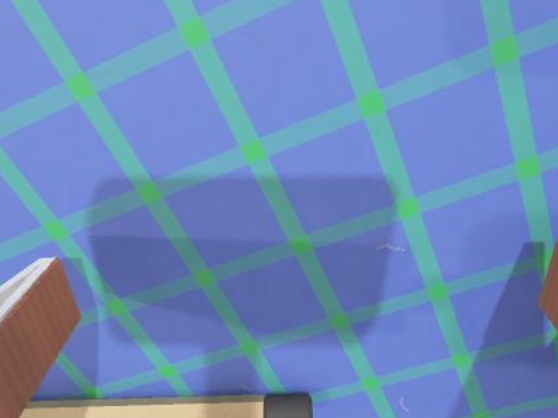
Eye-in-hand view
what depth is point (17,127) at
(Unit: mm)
85
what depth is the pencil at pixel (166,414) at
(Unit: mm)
122
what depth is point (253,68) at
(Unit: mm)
77
